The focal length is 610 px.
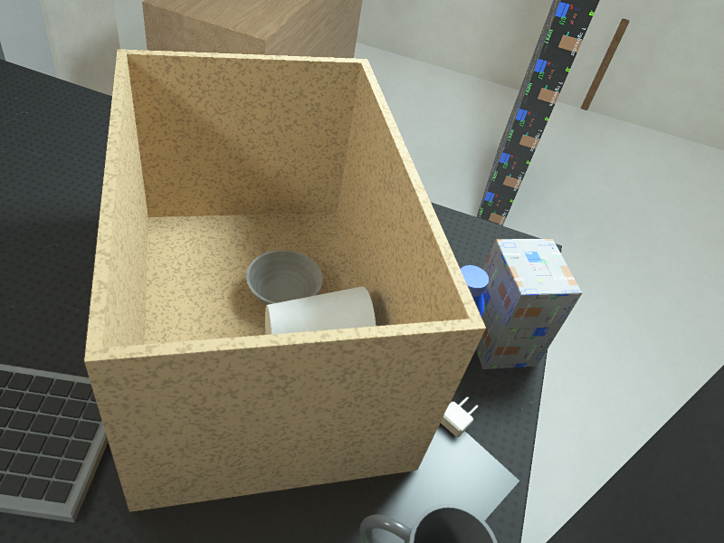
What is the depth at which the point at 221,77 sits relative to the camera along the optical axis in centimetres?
64.3

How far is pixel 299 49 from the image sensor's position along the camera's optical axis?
1689mm

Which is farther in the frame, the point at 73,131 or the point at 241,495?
the point at 73,131

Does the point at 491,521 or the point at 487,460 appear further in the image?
the point at 487,460

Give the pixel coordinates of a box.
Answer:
[524,301]

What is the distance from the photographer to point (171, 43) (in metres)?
1.54

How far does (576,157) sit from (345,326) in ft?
7.68

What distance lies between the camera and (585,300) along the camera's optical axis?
2.03 m

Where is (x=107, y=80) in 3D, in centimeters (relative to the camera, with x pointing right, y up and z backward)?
(-90.6, 68.1, -215.6)

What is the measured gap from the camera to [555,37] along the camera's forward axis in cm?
164.7

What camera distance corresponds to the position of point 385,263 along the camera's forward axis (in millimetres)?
615

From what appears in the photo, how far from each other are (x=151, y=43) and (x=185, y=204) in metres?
1.00

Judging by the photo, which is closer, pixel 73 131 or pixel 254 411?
pixel 254 411

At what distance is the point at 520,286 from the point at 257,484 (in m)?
0.31

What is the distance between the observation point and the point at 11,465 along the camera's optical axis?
510 millimetres

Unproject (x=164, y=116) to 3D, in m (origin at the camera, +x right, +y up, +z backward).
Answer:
(-0.216, 0.169, -0.662)

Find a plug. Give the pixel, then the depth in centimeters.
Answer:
[457,418], 61.0 centimeters

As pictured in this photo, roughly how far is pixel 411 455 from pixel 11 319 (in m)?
0.43

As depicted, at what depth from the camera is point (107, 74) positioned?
214.6cm

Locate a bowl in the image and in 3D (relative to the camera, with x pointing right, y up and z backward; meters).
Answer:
(283, 277), at (-0.093, -0.007, -0.717)
